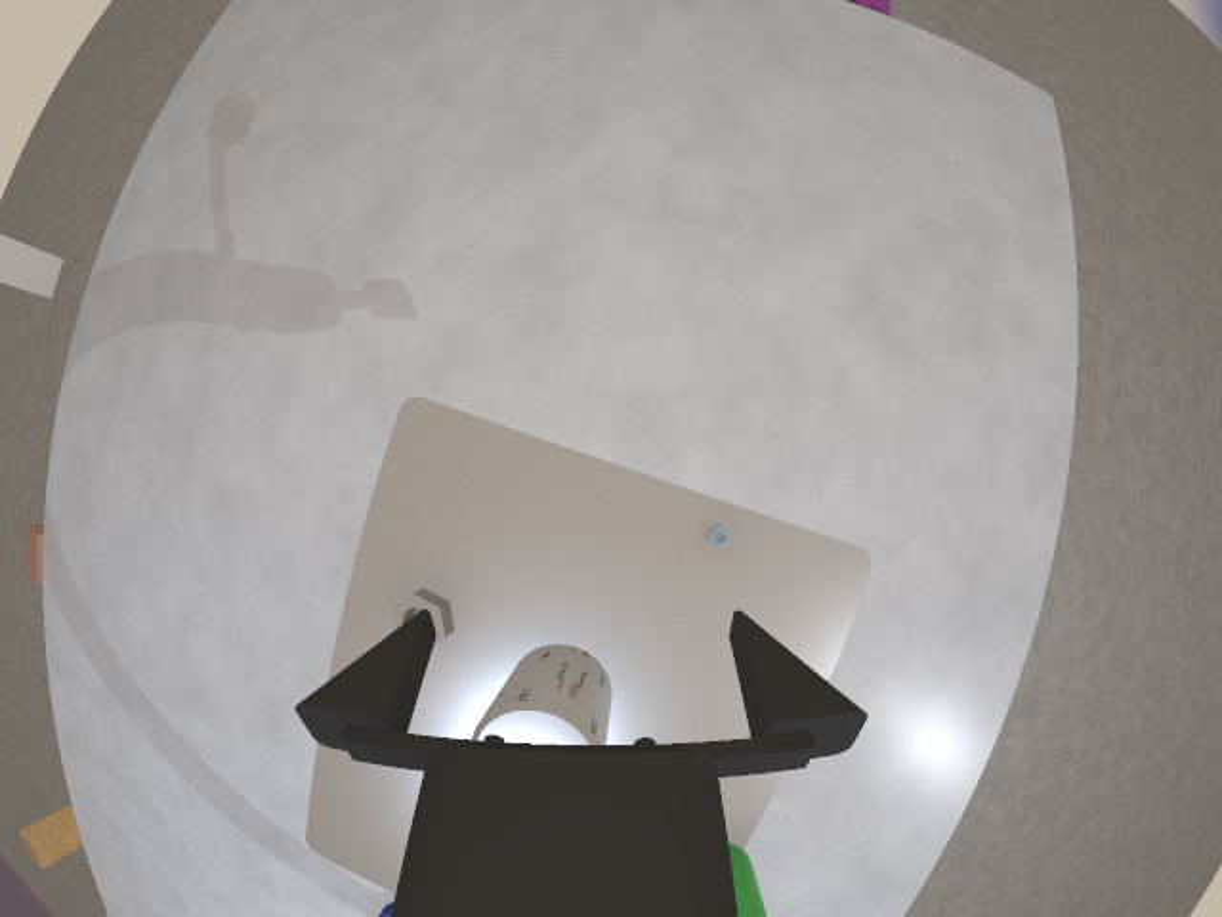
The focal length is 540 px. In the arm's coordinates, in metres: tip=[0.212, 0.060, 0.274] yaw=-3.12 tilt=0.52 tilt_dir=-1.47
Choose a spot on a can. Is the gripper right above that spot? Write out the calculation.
Can: at (552, 700)
Spot straight below the gripper: (611, 545)
Gap right in the picture ≈ -0.027 m
Gap up in the picture ≈ -0.072 m
Picture right, in the arm's axes = (cos(yaw), sin(yaw)) = (cos(-3.12), sin(-3.12)) = (-1.000, -0.022)
Picture up, in the arm's axes = (-sin(yaw), cos(yaw)) = (0.022, -1.000)
Move = gap right * picture right + gap up * picture up = -0.027 * (-1.000, -0.022) + (-0.072) * (0.022, -1.000) = (0.025, 0.073) m
New position = tip + move = (0.212, 0.060) + (0.025, 0.073) = (0.237, 0.133) m
Distance to move = sqrt(0.025^2 + 0.073^2) = 0.077 m
Lined up (within 0.02 m)? 0.077 >= 0.02, so no
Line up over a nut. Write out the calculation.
Nut: at (718, 541)
Spot straight below the gripper: (611, 545)
Gap right in the picture ≈ 0.074 m
Gap up in the picture ≈ 0.001 m
Picture right, in the arm's axes = (cos(yaw), sin(yaw)) = (cos(-3.12), sin(-3.12)) = (-1.000, -0.022)
Picture up, in the arm's axes = (-sin(yaw), cos(yaw)) = (0.022, -1.000)
Move = gap right * picture right + gap up * picture up = 0.074 * (-1.000, -0.022) + 0.001 * (0.022, -1.000) = (-0.074, -0.003) m
New position = tip + move = (0.212, 0.060) + (-0.074, -0.003) = (0.138, 0.057) m
Distance to move = sqrt((-0.074)^2 + (-0.003)^2) = 0.074 m
Lined up before moving (within 0.02 m)? 0.074 >= 0.02, so no
